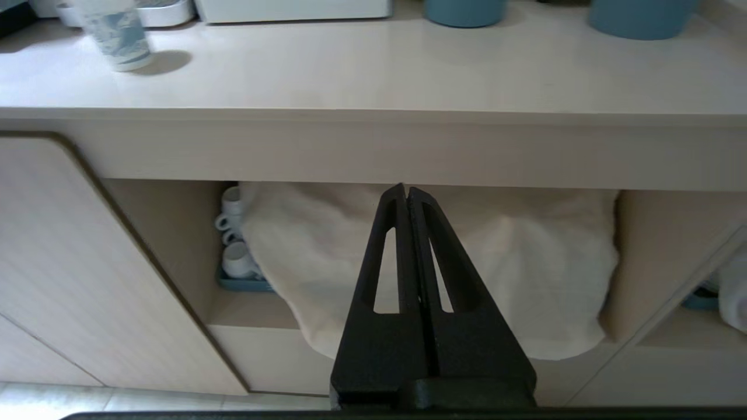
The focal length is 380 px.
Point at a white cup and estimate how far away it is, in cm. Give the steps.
Location: (240, 266)
Opposite edges: (228, 245), (246, 277)
Size in pixels = √((246 − 228)² + (277 − 245)²) = 37 px
Physical size ≈ 7.5 cm
Distance = focal length × physical size / size in pixels = 380 × 7.5 / 37 = 77.0 cm
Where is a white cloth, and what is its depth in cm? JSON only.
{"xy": [535, 232], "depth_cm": 65.6}
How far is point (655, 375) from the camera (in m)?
0.787
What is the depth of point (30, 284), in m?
0.670
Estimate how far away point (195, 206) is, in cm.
71.8
